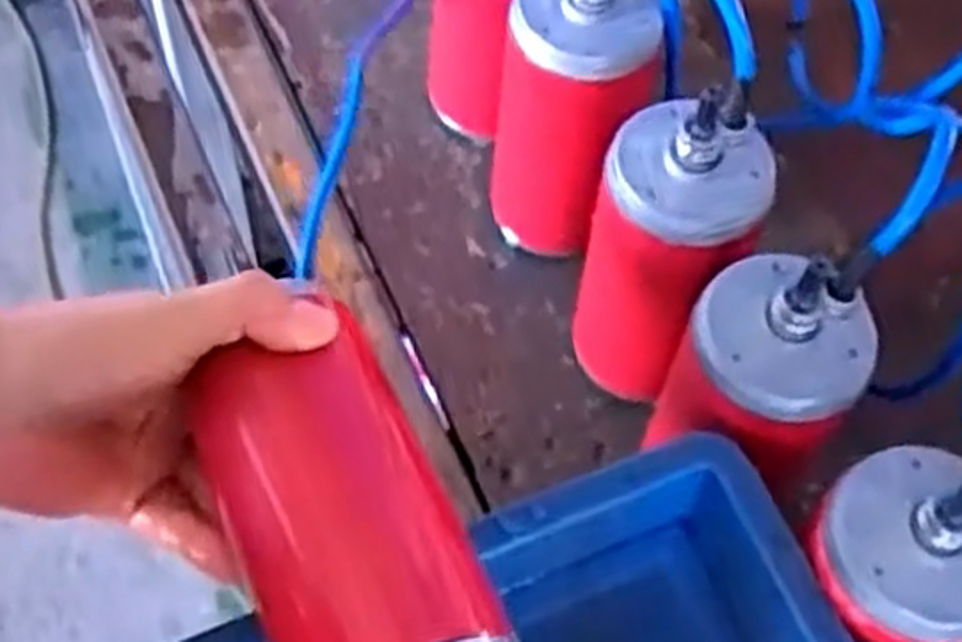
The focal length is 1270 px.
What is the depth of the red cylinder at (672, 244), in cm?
62.8
